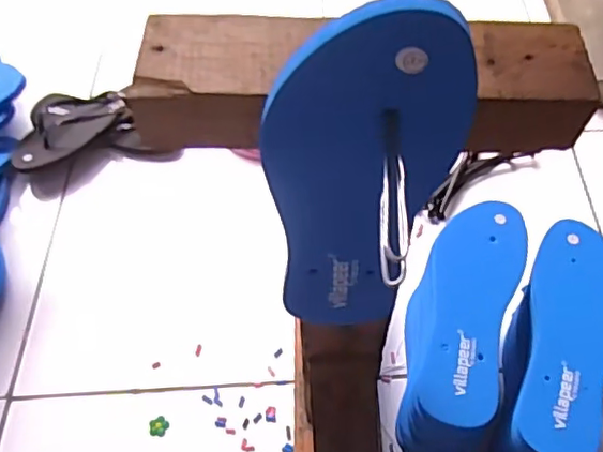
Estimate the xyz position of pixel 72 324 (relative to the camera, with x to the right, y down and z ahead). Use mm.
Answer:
(-296, 127, 863)

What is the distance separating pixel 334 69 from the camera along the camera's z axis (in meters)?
0.25

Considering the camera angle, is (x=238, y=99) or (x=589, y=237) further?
(x=589, y=237)

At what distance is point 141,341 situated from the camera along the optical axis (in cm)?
84.3

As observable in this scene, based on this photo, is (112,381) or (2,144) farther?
(2,144)

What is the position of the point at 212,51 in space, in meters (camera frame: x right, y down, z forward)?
(-0.041, -0.082, 0.297)

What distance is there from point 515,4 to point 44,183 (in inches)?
34.62

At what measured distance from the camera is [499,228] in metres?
0.64

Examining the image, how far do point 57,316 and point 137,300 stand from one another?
10.2cm

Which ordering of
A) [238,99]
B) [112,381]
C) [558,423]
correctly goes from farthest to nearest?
[112,381]
[558,423]
[238,99]

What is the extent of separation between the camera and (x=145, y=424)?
30.59 inches

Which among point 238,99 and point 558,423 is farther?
point 558,423

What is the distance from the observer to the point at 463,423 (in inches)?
21.45

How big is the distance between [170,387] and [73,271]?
0.23 metres

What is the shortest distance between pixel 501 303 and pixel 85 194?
0.62m

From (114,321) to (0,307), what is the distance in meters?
0.15

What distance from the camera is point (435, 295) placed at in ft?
1.99

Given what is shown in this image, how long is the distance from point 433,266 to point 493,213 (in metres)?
0.09

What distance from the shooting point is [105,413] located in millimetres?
789

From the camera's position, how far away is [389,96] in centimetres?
26.0

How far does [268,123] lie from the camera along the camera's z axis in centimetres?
27.9

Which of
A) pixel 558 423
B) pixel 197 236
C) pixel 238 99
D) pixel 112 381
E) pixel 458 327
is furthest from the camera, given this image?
pixel 197 236

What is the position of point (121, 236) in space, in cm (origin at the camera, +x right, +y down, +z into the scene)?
(-25.4, 1.3, 93.0)
